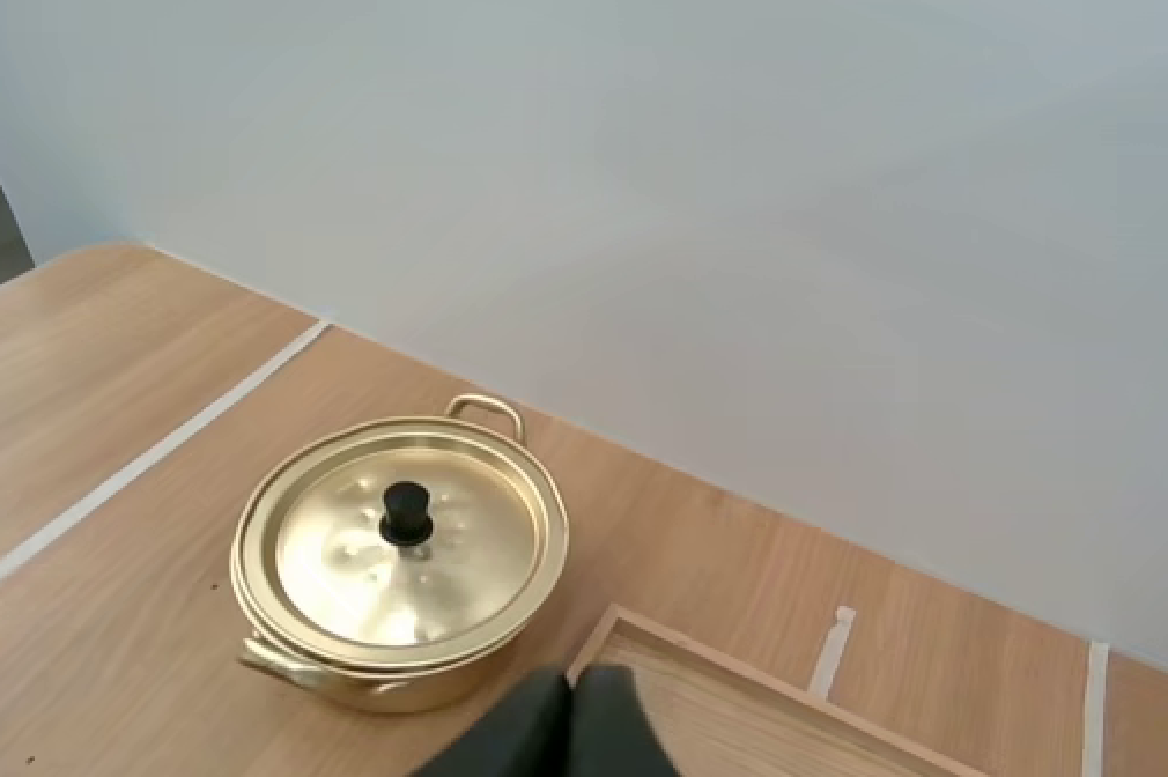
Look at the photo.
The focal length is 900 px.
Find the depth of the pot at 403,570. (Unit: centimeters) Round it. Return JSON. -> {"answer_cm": 45}
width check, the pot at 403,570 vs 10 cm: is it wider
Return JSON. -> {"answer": true}
